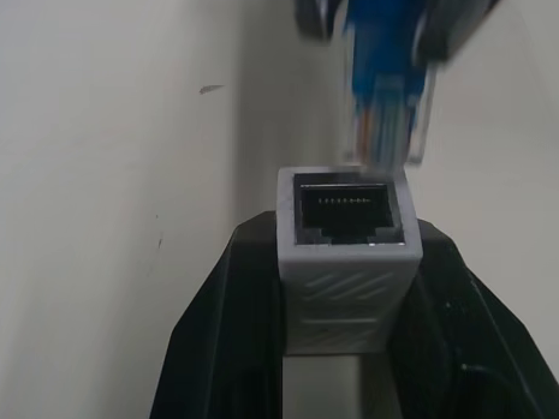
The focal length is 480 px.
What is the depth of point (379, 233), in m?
0.070
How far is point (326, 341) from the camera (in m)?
0.084
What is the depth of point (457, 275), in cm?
6.9
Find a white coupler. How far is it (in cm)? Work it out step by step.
Location: (348, 253)
Edge pixels: (278, 261), (420, 261)
Size in the image = 420 - 278 = 142 px
Real size ≈ 2.0 cm
Depth = focal length × real size / size in the image = 480 × 2.0 / 142 = 6.8 cm
